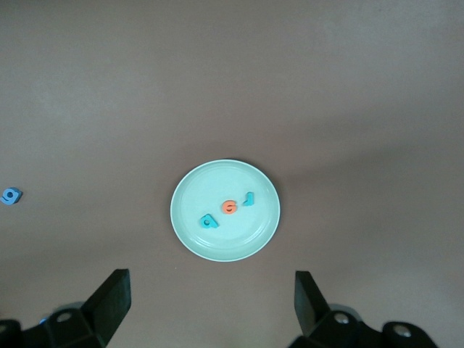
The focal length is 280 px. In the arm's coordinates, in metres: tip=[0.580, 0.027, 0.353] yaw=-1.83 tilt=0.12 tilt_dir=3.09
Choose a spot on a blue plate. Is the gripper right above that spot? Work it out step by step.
Blue plate: at (225, 203)
Where the gripper would land: (220, 164)
Offset right in the picture ≈ 0.006 m
Offset up in the picture ≈ -0.075 m
Picture right, in the arm's axes = (cos(yaw), sin(yaw)) = (cos(-1.83), sin(-1.83)) = (-0.256, -0.967)
Picture up, in the arm's axes = (-sin(yaw), cos(yaw)) = (0.967, -0.256)
Move = offset right × picture right + offset up × picture up = 0.006 × (-0.256, -0.967) + (-0.075) × (0.967, -0.256) = (-0.074, 0.013) m
Goal = tip + move = (0.580, 0.027) + (-0.074, 0.013) = (0.506, 0.040) m
Length of the move = √((-0.074)² + 0.013²) = 0.075 m
Lined up (within 0.02 m)? 0.075 ≥ 0.02, so no
